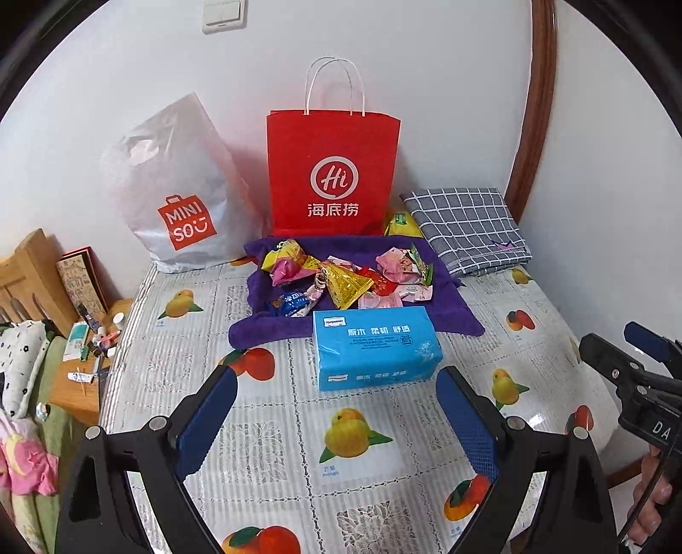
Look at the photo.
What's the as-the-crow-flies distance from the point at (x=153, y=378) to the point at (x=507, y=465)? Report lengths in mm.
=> 402 millimeters.
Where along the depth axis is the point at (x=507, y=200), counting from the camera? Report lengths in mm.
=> 655 millimeters.
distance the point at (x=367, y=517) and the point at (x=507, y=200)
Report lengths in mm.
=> 866 millimeters.
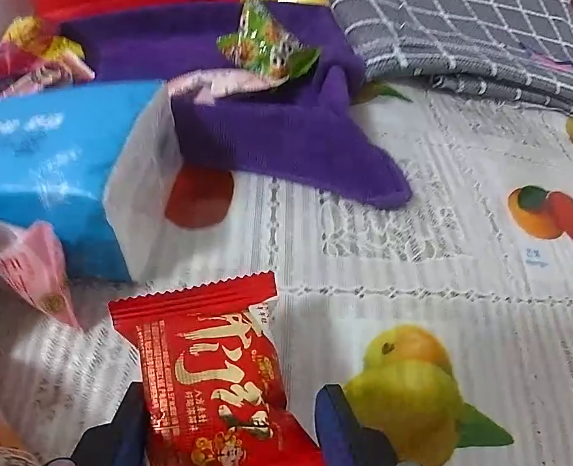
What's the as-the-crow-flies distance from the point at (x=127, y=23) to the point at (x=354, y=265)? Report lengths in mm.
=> 340 millimeters.
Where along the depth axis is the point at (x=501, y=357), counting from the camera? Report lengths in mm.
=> 156 millimeters.
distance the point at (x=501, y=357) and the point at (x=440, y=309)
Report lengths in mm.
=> 37 millimeters.
